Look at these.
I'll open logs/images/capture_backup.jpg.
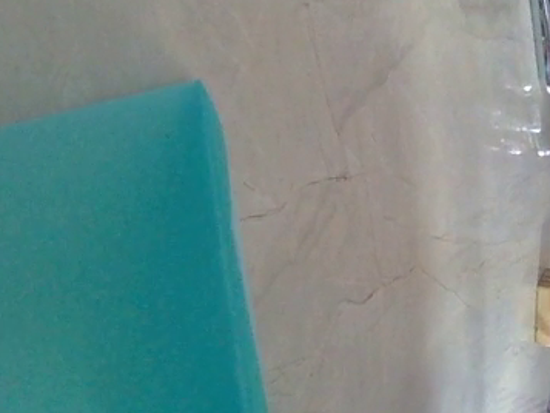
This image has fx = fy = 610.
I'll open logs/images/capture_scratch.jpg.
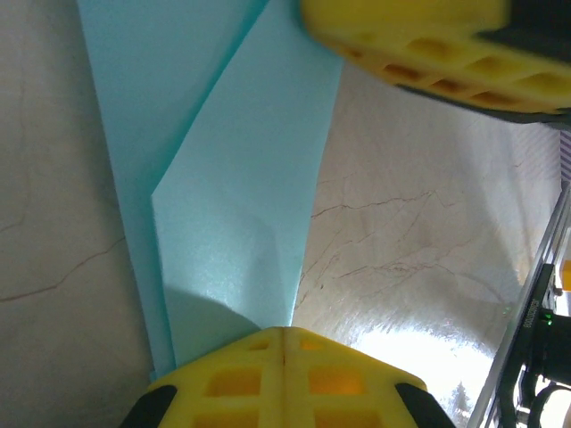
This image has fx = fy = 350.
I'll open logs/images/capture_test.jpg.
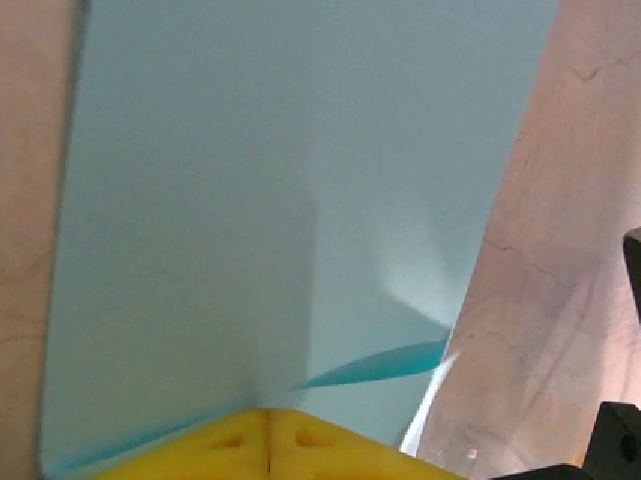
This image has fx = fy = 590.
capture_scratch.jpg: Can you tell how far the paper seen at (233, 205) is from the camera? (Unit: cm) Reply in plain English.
Approximately 8 cm.
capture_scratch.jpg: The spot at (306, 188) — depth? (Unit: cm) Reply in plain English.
Roughly 10 cm from the viewpoint.
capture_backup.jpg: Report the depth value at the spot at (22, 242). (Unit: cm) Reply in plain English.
Its depth is about 11 cm.
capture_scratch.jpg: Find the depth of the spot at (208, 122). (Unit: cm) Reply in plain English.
I'd estimate 8 cm.
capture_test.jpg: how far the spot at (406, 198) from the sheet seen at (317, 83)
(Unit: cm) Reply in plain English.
About 4 cm.
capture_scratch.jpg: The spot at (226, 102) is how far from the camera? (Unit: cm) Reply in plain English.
Around 8 cm.
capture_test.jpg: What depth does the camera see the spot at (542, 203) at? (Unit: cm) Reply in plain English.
17 cm from the camera.
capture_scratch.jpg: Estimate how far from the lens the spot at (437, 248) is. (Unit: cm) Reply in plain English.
About 18 cm from the camera.
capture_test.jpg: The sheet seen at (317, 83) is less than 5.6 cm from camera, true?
No.
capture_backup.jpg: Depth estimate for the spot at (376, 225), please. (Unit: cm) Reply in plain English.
23 cm.
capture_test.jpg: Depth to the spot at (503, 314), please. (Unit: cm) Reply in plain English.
Roughly 17 cm from the viewpoint.
